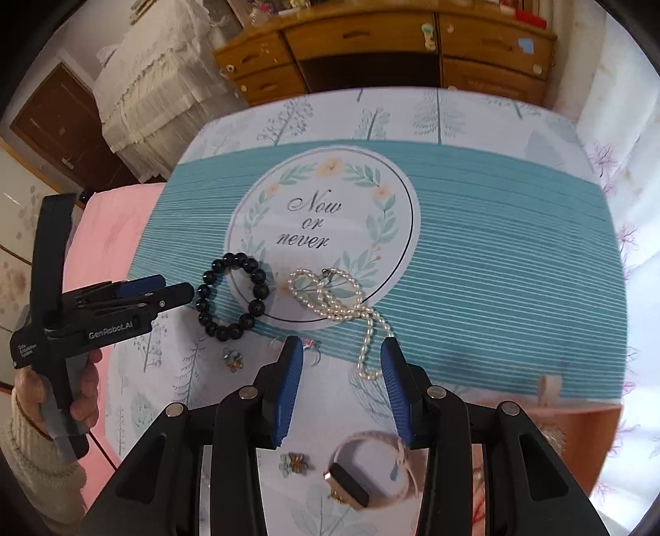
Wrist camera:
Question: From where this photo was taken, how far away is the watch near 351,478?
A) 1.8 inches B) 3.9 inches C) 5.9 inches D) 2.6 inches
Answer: C)

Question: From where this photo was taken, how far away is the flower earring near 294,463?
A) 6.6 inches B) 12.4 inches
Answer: A)

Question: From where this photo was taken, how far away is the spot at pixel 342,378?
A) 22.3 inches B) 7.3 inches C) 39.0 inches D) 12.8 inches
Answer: B)

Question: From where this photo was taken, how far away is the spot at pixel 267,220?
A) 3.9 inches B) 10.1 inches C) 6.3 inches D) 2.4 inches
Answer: B)

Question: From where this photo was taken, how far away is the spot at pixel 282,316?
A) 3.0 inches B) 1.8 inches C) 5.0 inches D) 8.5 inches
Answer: D)

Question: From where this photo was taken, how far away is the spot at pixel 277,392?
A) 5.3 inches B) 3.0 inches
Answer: B)

